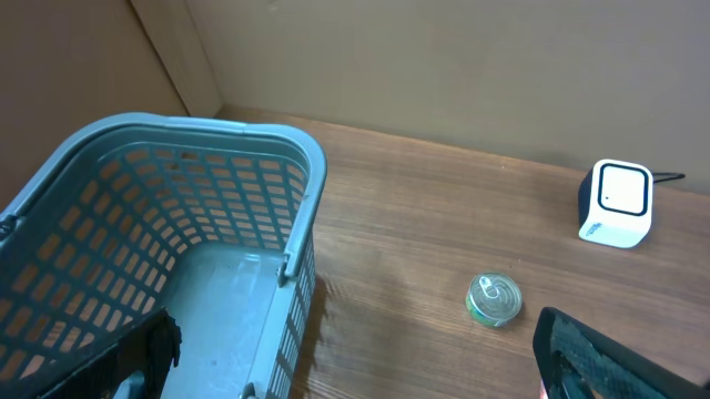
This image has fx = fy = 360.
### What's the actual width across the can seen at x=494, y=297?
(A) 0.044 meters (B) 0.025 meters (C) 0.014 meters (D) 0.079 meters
D

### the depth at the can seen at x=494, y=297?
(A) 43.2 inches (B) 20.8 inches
B

